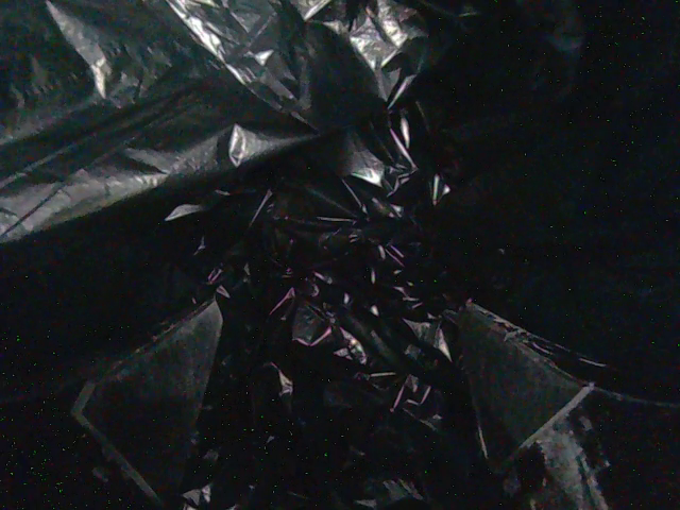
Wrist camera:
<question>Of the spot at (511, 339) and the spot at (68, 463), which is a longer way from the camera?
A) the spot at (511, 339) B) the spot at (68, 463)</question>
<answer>A</answer>
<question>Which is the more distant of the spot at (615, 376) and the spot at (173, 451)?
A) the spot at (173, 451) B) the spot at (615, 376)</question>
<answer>A</answer>
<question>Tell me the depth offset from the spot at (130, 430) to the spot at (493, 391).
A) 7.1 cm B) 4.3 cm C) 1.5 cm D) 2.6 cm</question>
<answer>D</answer>
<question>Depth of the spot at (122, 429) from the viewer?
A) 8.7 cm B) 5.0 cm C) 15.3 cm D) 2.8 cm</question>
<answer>A</answer>
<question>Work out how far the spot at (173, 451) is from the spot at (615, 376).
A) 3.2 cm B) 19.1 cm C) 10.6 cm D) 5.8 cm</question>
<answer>C</answer>
